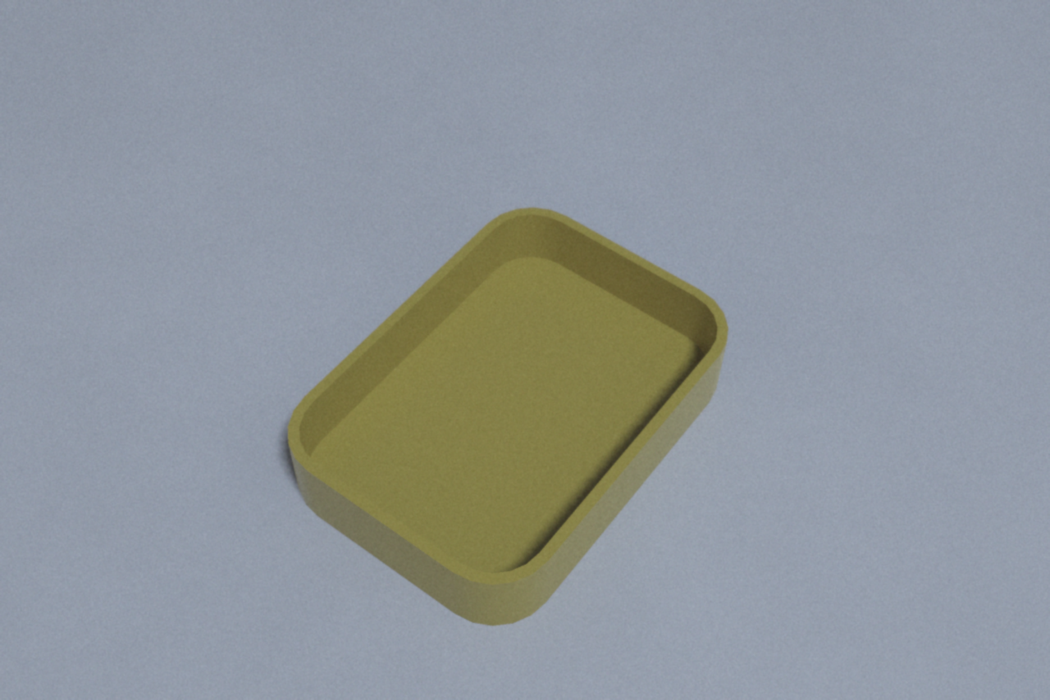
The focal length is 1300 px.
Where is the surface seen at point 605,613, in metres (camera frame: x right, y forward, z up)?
(0.017, 0.268, -0.054)

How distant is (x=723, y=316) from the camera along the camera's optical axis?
293 millimetres

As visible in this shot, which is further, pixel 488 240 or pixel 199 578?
pixel 488 240

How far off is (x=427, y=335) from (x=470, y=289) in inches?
0.64

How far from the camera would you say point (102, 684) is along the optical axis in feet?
0.842

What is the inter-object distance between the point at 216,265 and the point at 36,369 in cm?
4.9

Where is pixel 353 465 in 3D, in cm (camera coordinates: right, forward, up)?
(-3.8, 28.5, -2.5)

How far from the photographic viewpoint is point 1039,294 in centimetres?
32.2

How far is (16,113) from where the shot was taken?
1.166 ft

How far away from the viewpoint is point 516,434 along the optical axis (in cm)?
29.1

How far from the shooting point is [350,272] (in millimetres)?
323

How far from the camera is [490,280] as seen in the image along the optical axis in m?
0.318

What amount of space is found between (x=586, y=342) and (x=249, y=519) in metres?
0.087

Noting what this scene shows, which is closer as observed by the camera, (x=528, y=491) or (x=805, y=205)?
(x=528, y=491)

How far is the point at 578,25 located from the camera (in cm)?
38.2

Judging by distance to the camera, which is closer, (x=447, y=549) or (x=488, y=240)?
(x=447, y=549)

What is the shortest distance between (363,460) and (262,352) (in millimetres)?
42

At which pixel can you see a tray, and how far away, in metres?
[508, 411], 0.294 metres
